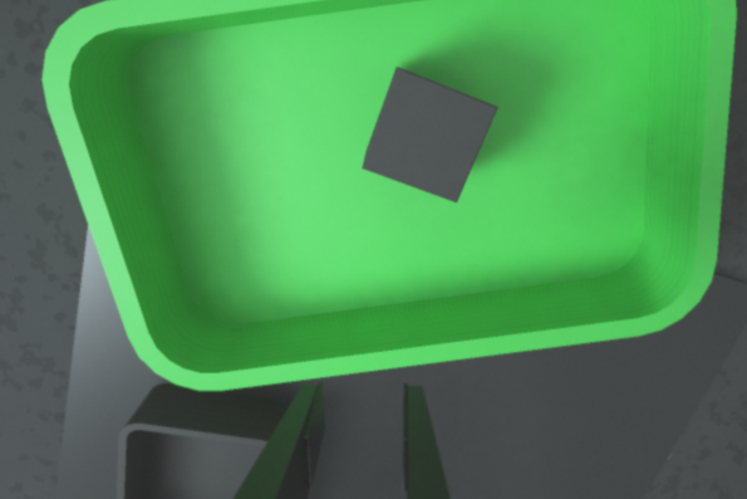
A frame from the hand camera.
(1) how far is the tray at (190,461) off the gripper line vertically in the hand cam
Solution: down by 107mm
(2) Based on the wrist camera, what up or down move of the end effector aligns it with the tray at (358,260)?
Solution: up by 2mm
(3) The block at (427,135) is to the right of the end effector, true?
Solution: yes
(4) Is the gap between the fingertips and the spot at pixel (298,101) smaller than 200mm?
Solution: yes
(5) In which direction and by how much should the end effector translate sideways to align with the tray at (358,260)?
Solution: left by 10mm
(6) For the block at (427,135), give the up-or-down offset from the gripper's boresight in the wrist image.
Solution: up by 62mm
